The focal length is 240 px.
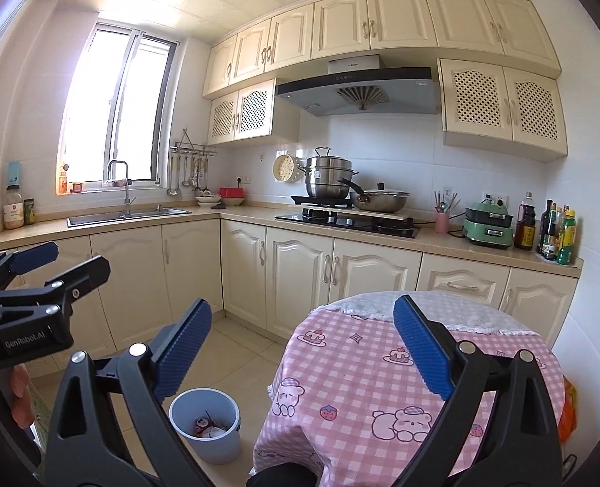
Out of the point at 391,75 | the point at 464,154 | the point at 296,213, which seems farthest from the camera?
the point at 296,213

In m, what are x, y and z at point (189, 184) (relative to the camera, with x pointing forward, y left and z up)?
(1.851, 0.944, 0.497)

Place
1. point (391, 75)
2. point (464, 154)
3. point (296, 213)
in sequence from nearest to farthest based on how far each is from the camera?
1. point (391, 75)
2. point (464, 154)
3. point (296, 213)

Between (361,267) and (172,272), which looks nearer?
(361,267)

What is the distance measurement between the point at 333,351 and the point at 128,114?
6.766 feet

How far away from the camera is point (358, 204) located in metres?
1.197

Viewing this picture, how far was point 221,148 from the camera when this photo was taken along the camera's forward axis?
2.041 m

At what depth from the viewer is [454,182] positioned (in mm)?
1212

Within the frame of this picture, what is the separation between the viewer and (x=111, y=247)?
0.931 meters

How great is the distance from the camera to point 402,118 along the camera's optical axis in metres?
1.318

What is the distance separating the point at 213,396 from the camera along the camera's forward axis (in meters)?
0.717

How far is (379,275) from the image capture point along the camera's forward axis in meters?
1.012

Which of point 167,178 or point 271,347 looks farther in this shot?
point 167,178

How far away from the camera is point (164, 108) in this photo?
1553 millimetres

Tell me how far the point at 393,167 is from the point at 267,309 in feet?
3.955

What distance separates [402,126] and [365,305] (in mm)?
1304

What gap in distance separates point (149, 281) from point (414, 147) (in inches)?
70.30

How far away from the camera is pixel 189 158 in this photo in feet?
5.889

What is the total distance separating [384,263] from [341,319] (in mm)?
579

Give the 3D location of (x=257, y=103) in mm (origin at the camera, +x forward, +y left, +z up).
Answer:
(1546, 319, 1032)

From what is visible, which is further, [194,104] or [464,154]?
[194,104]

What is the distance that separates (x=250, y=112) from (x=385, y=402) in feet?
6.099

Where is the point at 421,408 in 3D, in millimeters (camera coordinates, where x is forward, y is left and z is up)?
(235, -161, -224)
